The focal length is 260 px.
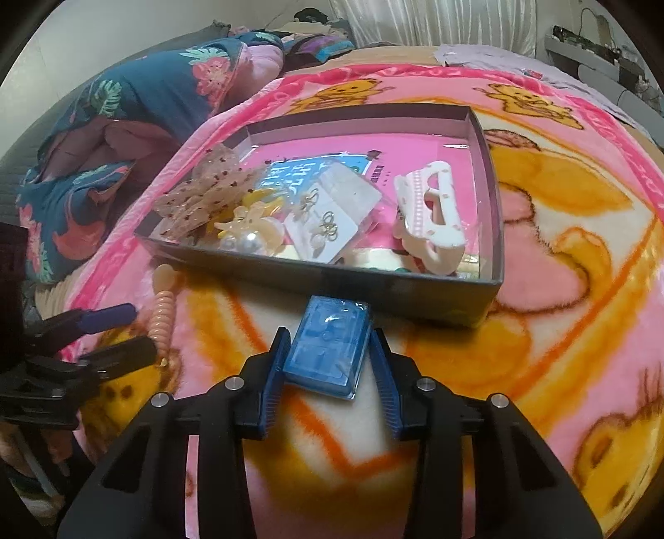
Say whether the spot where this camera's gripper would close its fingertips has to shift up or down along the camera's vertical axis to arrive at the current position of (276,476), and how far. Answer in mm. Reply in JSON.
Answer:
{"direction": "down", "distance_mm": 56}

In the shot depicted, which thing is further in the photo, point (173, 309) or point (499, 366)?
point (173, 309)

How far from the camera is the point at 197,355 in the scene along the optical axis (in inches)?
5.47

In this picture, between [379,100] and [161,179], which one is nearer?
[379,100]

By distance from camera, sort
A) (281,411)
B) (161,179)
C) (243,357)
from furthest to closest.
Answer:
(161,179) > (243,357) > (281,411)

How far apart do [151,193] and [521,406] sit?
1.793ft

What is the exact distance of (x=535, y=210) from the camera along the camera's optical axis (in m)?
0.14

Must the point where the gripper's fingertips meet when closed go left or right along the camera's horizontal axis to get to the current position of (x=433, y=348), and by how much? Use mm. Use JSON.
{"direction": "right", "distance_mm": 50}

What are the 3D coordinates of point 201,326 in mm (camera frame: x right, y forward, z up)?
(-86, 154, -37)

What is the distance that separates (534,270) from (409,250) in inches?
3.32

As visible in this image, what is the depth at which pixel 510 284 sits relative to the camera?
0.12 metres

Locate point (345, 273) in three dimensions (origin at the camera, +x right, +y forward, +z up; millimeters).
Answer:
(7, 109, 0)

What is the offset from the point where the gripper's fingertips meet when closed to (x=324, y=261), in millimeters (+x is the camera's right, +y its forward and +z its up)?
(-4, 19, 43)

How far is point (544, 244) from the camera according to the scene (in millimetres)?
126

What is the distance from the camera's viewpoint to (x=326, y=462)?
8.9cm

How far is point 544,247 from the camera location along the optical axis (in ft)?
0.41

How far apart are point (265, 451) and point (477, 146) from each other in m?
0.26

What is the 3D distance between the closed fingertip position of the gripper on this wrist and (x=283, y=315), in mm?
34

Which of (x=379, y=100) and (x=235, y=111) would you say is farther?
(x=235, y=111)

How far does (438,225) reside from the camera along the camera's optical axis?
0.389 ft

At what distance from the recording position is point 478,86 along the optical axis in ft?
1.08

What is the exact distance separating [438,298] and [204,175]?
20.4 cm

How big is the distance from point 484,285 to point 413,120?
0.23 metres

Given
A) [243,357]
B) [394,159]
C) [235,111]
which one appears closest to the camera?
[243,357]

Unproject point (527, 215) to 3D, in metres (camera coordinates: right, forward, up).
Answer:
(0.147, 0.144, 0.042)

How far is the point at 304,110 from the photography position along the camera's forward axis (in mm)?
388

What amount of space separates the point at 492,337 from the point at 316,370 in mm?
89
